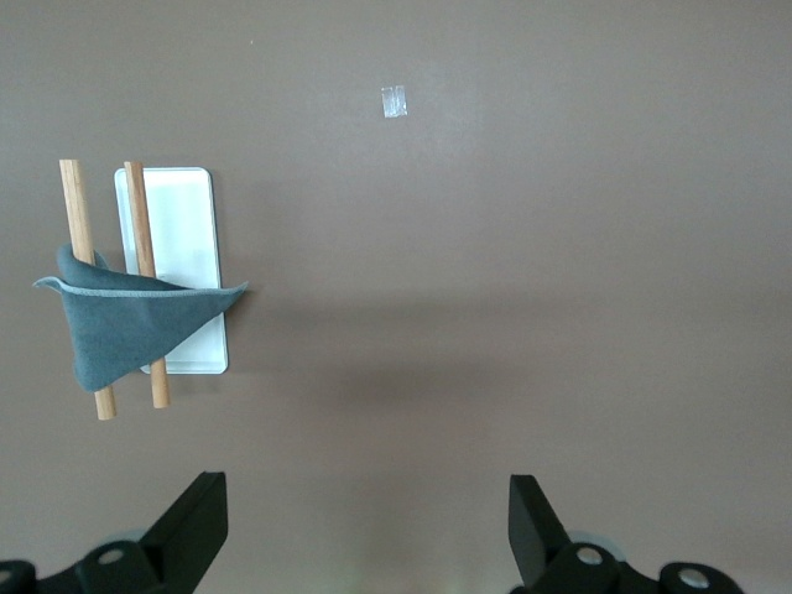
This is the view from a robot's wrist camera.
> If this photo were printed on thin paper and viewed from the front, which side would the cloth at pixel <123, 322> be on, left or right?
left
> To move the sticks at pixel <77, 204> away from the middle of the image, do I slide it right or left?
left
